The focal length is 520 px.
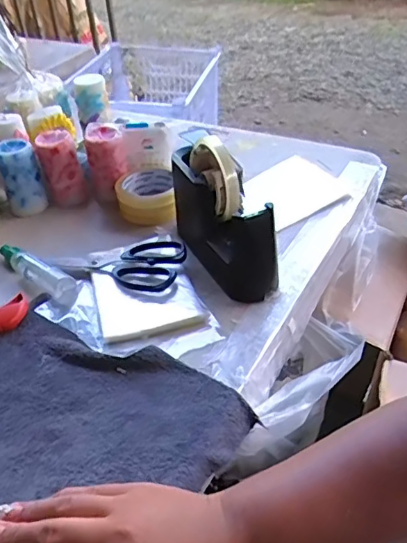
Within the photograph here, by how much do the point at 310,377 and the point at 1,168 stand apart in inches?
18.74

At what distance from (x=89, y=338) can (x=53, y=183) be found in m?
0.30

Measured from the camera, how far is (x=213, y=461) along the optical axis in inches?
16.54

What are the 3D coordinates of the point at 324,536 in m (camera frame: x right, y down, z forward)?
(0.073, 0.159, 0.310)

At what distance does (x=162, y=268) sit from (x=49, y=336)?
0.461 ft

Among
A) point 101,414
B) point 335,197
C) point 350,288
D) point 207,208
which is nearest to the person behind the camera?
point 101,414

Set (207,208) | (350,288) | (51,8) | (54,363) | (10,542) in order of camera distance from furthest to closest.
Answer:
(51,8) → (350,288) → (207,208) → (54,363) → (10,542)

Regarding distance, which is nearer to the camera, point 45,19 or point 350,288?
point 350,288

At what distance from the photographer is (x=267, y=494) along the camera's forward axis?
318 mm

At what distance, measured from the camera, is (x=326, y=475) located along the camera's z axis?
12.59 inches

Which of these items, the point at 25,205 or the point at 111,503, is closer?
the point at 111,503

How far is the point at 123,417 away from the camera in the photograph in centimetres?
44.7

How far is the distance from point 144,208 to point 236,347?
273mm

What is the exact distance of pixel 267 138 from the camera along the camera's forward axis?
2.793ft

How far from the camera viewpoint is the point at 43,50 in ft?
4.32

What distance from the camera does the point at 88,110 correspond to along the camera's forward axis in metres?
0.84

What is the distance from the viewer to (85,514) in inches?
11.70

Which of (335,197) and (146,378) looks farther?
(335,197)

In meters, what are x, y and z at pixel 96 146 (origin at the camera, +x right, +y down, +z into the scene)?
(-0.142, -0.166, 0.693)

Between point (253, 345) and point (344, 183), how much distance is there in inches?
13.00

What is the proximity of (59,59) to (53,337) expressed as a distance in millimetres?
1031

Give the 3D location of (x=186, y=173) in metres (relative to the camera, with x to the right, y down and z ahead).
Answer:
(-0.019, -0.109, 0.581)

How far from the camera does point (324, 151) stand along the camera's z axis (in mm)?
803
